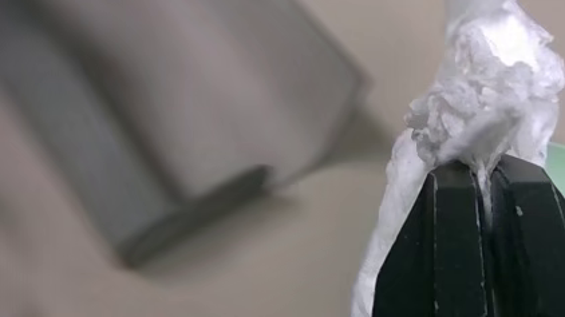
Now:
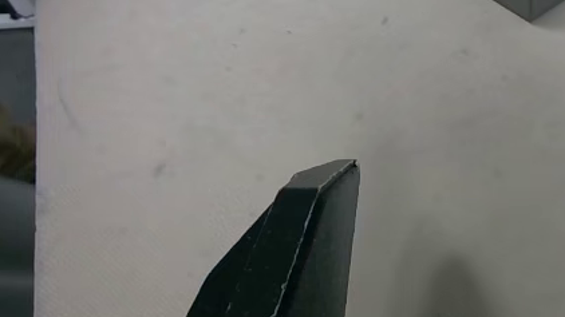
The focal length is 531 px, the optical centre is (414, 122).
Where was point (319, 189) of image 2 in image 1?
on the gripper
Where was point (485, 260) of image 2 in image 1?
out of view
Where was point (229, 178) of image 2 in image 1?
out of view
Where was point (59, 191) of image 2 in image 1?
out of view
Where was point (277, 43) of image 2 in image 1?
out of view
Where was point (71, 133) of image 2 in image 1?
out of view
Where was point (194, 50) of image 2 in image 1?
out of view
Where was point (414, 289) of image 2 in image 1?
out of view
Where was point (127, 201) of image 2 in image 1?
out of view
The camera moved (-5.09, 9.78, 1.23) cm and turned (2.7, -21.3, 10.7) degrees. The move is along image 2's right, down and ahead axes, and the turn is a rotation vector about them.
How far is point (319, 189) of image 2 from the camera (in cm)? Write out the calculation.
In image 1: it moves with the camera, so can't triangulate
Estimated depth ≈ 8.0 cm
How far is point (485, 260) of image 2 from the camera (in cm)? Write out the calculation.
In image 1: out of view, so can't triangulate
Estimated depth ≈ 13.0 cm
